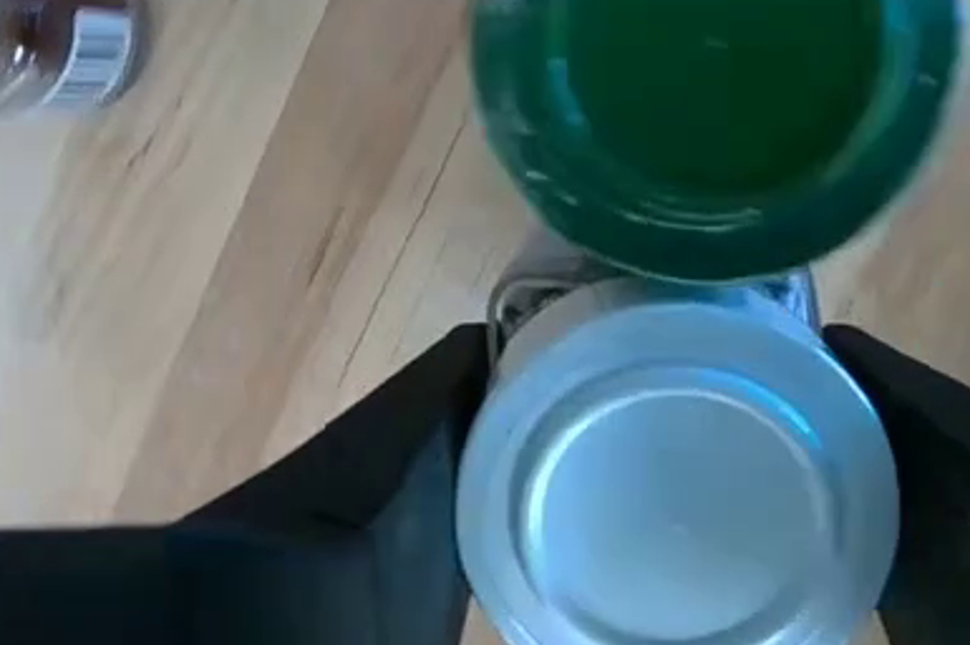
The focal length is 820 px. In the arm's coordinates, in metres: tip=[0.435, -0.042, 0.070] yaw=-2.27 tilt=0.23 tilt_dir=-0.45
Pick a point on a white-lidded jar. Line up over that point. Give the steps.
White-lidded jar: at (673, 495)
Going straight down, the gripper lands at: (654, 359)
Offset right in the image ≈ 0.001 m
Offset up in the image ≈ -0.003 m
Image right, in the arm's axes = (cos(yaw), sin(yaw)) = (cos(-2.27), sin(-2.27)) = (-0.644, -0.765)
Image up, in the arm's axes = (-sin(yaw), cos(yaw)) = (0.765, -0.644)
Move = offset right * image right + offset up * image up = 0.001 * (-0.644, -0.765) + (-0.003) * (0.765, -0.644) = (-0.003, 0.001) m
Goal = tip + move = (0.435, -0.042) + (-0.003, 0.001) = (0.432, -0.041) m
Length of the move = sqrt((-0.003)^2 + 0.001^2) = 0.003 m
Lined up before moving (within 0.02 m)? 0.003 < 0.02, so yes
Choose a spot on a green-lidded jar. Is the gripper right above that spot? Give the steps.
Green-lidded jar: at (714, 28)
Going straight down, the gripper lands at: (654, 359)
Offset right in the image ≈ 0.004 m
Offset up in the image ≈ 0.040 m
Image right, in the arm's axes = (cos(yaw), sin(yaw)) = (cos(-2.27), sin(-2.27)) = (-0.644, -0.765)
Image up, in the arm's axes = (-sin(yaw), cos(yaw)) = (0.765, -0.644)
Move = offset right * image right + offset up * image up = 0.004 * (-0.644, -0.765) + 0.040 * (0.765, -0.644) = (0.028, -0.029) m
Goal = tip + move = (0.435, -0.042) + (0.028, -0.029) = (0.463, -0.071) m
Length of the move = sqrt(0.028^2 + (-0.029)^2) = 0.040 m
Lined up (within 0.02 m)? 0.040 >= 0.02, so no
